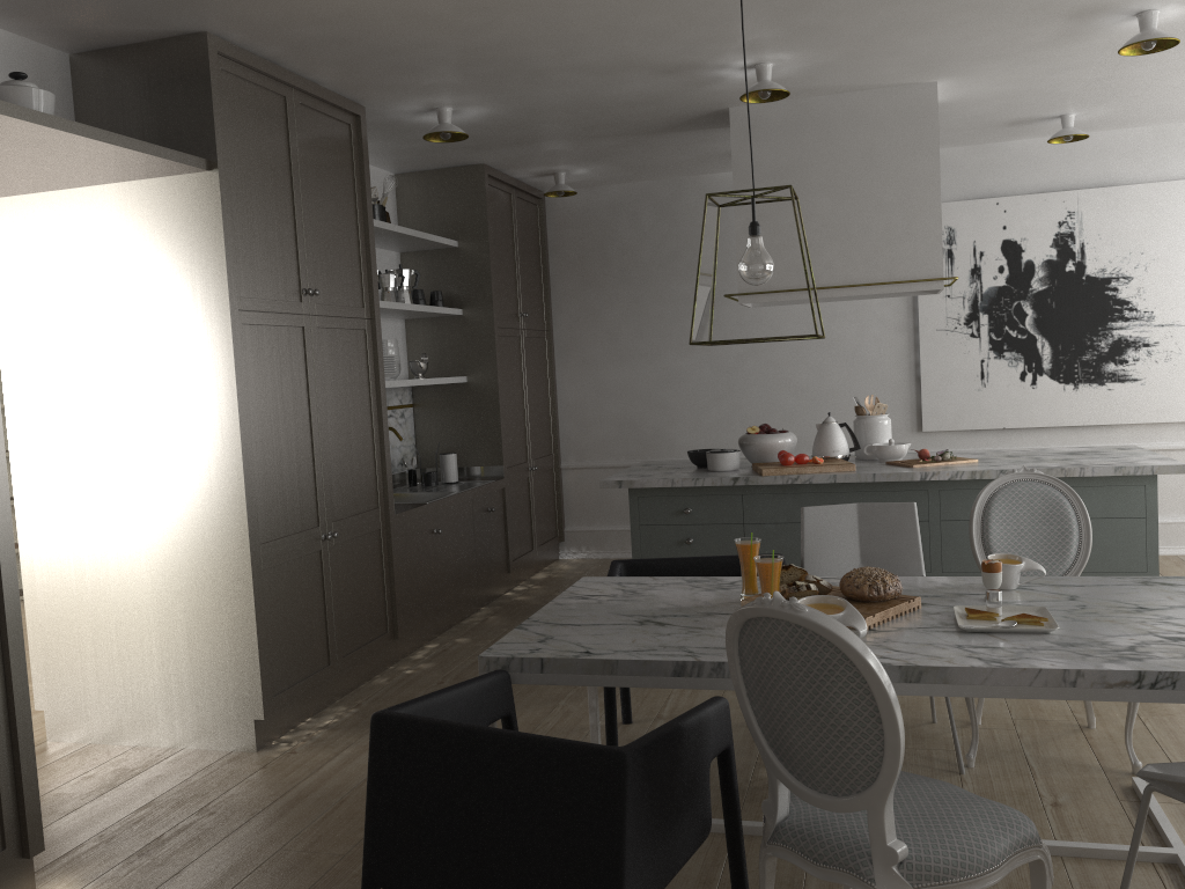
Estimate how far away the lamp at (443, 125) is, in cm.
441.7
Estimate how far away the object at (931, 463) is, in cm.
453.4
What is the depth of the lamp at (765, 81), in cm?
404.4
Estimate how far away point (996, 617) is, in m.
2.378
